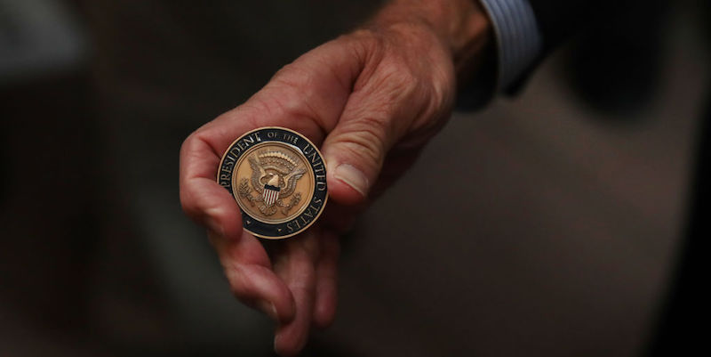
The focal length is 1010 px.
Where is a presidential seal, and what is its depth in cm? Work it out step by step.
Pixel: (275, 181)
Edge pixels: (247, 133), (303, 230)
Span in the image = sqrt((303 - 247)^2 + (230 - 133)^2) = 112 px
Real span ≈ 4.4 cm
Depth = focal length * real span / span in the image = 1010 * 4.4 / 112 = 39.7 cm
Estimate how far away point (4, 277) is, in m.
0.563
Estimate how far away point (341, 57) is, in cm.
42.3
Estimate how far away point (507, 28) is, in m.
0.485
